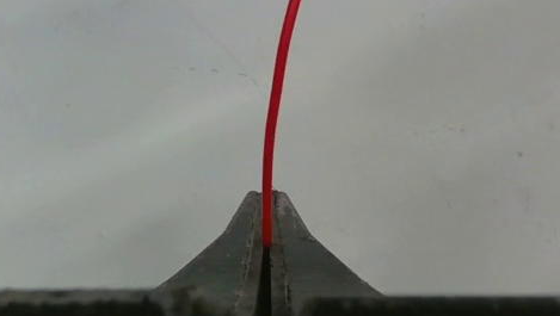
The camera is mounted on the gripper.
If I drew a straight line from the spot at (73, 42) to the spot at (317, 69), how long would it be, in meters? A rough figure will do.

0.17 m

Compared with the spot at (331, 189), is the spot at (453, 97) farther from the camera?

Yes

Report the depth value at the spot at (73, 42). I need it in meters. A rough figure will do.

0.33 m

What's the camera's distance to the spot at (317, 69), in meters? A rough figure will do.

0.38 m

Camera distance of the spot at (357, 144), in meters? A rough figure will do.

0.35 m

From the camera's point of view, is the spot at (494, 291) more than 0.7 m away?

No

